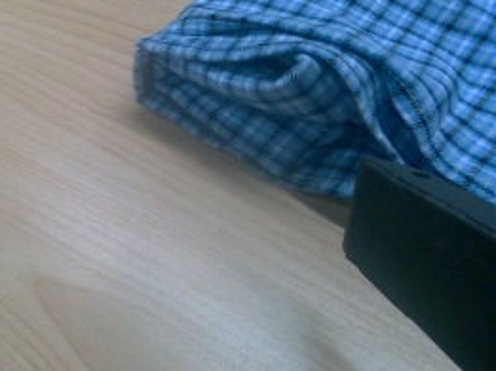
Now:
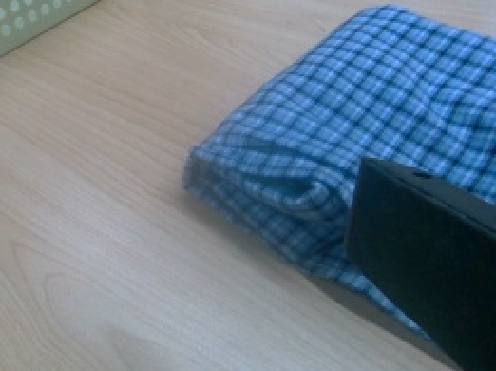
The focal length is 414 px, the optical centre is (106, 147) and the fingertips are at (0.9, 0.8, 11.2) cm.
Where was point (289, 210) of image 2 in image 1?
[267, 100]
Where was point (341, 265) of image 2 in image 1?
[338, 174]
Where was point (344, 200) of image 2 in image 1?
[343, 77]
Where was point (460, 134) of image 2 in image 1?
[488, 4]
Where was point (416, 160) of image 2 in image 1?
[432, 41]
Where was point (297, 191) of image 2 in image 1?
[277, 73]
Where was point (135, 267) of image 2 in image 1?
[74, 199]
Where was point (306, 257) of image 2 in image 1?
[293, 170]
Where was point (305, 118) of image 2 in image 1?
out of view
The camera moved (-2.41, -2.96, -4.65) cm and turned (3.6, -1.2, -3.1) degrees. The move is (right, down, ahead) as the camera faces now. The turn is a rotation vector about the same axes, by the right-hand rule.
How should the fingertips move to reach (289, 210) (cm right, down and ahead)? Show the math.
In image 1: (267, 100)
Lens distortion: small
Corrected for the turn = (267, 100) rotated by (-3.6, 1.2, 3.1) degrees = (278, 135)
Parallax in y = 135 - 210 = -75 px
Pixels from centre = 135 - 147 = -12 px
Depth = (focal length * move down - pixels from centre * move ahead) / parallax = (414 * (-2.96) - (-12) * (-4.65)) / (-75) = (-1225.44 - 55.8) / (-75) = -1281.24 / (-75) = 17.1 cm
Right of the camera = (x - centre x) * depth / focal length = (289 - 106) * 17.1 / 414 = 7.6 cm
Down from the camera = (y - centre y) * depth / focal length = (210 - 147) * 17.1 / 414 = 2.6 cm
Offset = (right, down, depth) - fingertips = (7.6, 2.6, 17.1) - (0.9, 0.8, 11.2) = (6.7, 1.8, 5.9) cm
Between the fingers? no
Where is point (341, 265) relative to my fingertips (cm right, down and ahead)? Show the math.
In image 1: (338, 174)
Lens distortion: small
Corrected for the turn = (338, 174) rotated by (-3.6, 1.2, 3.1) degrees = (349, 214)
Parallax in y = 214 - 265 = -51 px
Pixels from centre = 214 - 147 = 67 px
Depth = (focal length * move down - pixels from centre * move ahead) / parallax = (414 * (-2.96) - 67 * (-4.65)) / (-51) = (-1225.44 - (-311.55)) / (-51) = -913.89 / (-51) = 17.9 cm
Right of the camera = (x - centre x) * depth / focal length = (341 - 106) * 17.9 / 414 = 10.2 cm
Down from the camera = (y - centre y) * depth / focal length = (265 - 147) * 17.9 / 414 = 5.1 cm
Offset = (right, down, depth) - fingertips = (10.2, 5.1, 17.9) - (0.9, 0.8, 11.2) = (9.3, 4.3, 6.7) cm
Between the fingers? no
